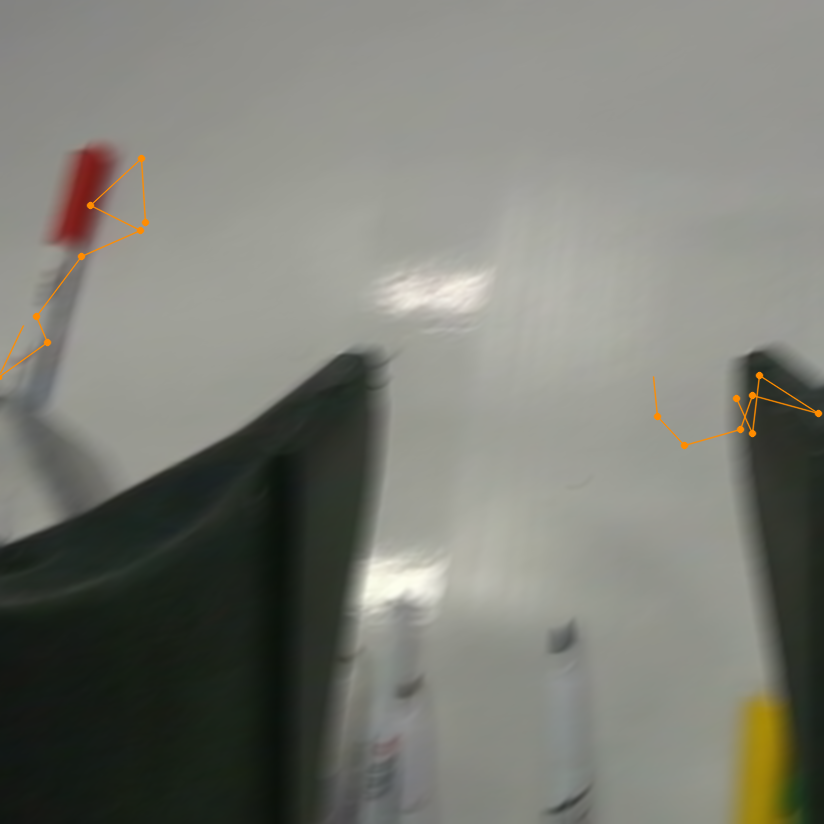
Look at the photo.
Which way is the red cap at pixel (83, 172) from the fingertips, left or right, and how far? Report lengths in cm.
19 to the left
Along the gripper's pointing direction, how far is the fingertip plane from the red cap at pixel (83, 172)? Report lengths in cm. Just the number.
20
